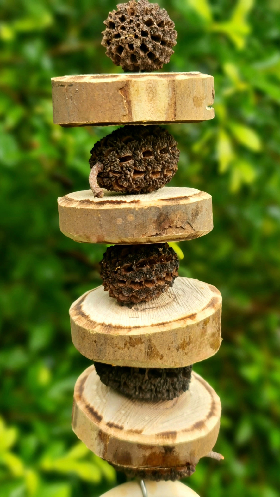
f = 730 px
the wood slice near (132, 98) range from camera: 20.9 cm
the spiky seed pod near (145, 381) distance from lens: 23.7 cm
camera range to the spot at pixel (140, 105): 21.0 cm
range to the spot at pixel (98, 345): 22.2 cm
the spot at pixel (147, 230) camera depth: 21.4 cm
